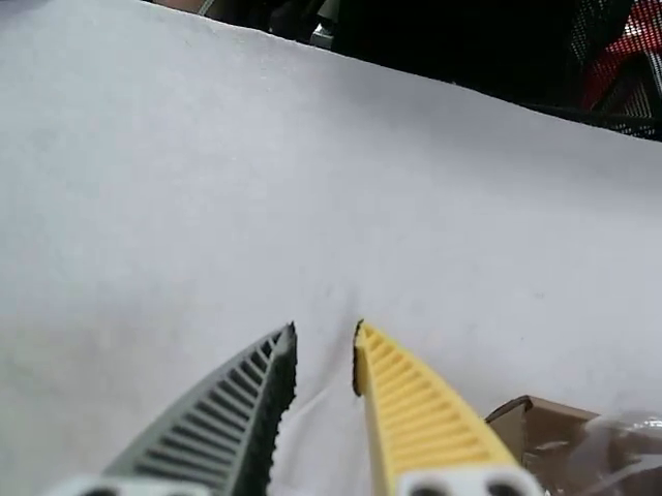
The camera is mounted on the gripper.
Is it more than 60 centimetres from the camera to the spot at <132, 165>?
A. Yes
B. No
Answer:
B. No
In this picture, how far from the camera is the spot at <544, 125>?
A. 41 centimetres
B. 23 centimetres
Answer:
A. 41 centimetres
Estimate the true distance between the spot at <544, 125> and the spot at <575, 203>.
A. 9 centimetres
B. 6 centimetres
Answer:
A. 9 centimetres
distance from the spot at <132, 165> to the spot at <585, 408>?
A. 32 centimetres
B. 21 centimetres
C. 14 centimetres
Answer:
A. 32 centimetres
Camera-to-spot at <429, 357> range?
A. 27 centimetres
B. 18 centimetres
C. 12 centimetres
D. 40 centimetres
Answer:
A. 27 centimetres
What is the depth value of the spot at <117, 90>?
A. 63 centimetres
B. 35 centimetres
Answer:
B. 35 centimetres
